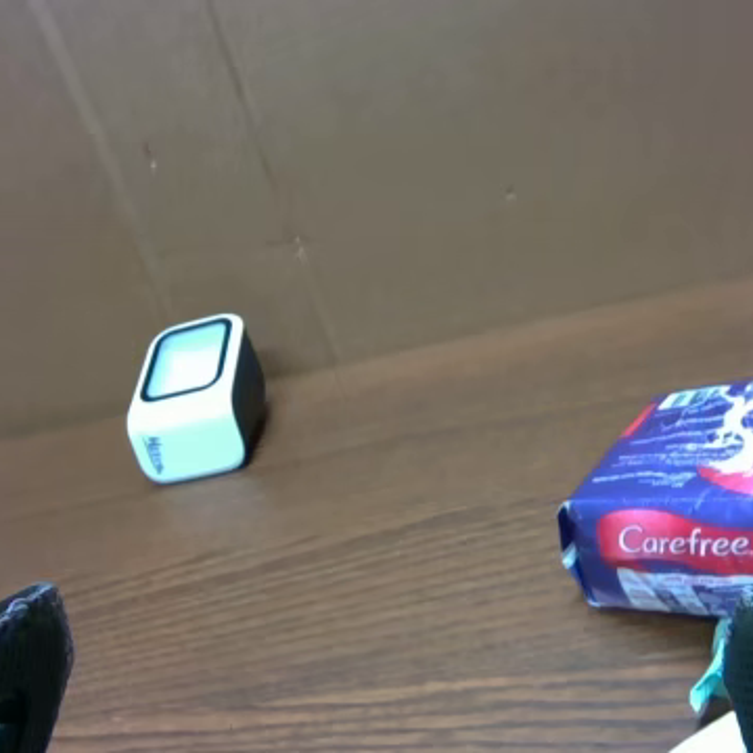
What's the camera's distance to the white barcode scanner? 51.8 centimetres
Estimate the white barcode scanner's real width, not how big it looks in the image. 11.4 centimetres
